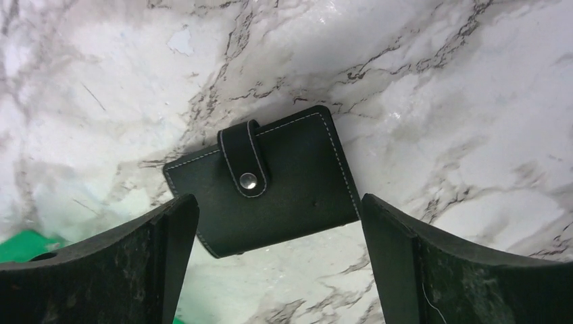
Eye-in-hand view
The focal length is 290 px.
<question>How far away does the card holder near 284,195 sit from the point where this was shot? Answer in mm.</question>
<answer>174 mm</answer>
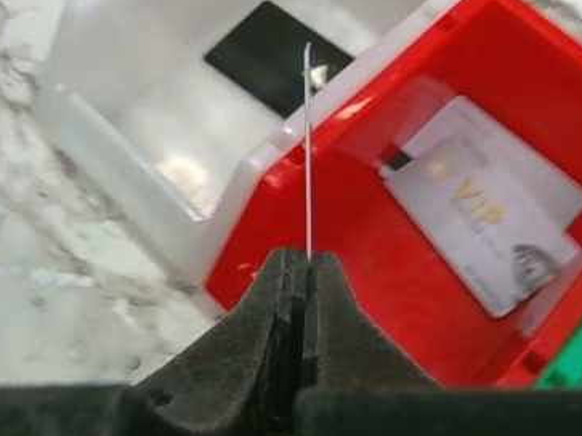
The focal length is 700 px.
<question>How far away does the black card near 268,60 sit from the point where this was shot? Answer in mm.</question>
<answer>369 mm</answer>
